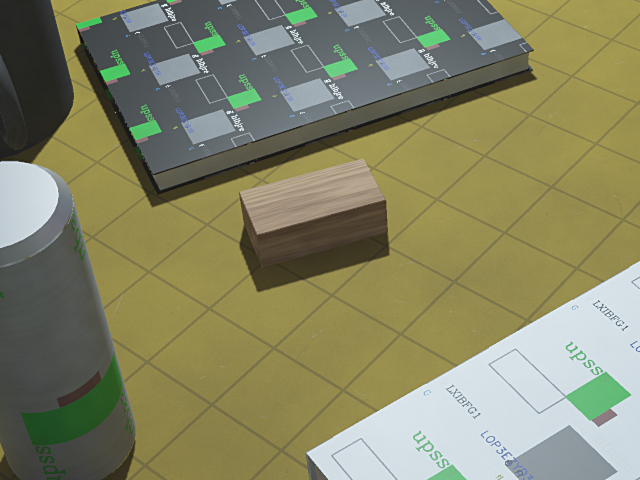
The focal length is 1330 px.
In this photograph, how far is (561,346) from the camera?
20.83 inches

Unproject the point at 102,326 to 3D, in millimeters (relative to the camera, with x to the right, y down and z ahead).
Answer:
(-80, 32, 493)

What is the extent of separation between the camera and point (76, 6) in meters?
0.778

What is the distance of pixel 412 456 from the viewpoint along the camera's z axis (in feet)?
1.629

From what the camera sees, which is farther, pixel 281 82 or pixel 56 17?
pixel 56 17

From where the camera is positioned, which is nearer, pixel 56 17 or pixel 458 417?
pixel 458 417

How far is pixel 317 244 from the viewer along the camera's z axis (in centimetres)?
61.3

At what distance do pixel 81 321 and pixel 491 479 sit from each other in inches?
6.26

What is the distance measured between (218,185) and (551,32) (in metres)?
0.207

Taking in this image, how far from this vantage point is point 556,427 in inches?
19.72

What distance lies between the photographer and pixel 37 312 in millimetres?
457

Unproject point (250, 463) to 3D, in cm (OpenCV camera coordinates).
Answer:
(-2.8, 8.9, 53.3)

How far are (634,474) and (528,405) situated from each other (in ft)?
0.159

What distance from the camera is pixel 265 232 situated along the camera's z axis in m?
0.598

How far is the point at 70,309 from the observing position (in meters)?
0.467

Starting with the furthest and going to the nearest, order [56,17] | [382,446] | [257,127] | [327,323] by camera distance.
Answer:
1. [56,17]
2. [257,127]
3. [327,323]
4. [382,446]

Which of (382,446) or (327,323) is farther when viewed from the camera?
(327,323)

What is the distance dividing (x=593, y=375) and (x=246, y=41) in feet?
0.963

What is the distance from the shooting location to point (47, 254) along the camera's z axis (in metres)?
0.445

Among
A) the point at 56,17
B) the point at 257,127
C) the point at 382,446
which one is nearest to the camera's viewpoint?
the point at 382,446

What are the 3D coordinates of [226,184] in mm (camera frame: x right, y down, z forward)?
(-46, -27, 655)

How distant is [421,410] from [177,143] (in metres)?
0.216

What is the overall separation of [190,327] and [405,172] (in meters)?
0.137
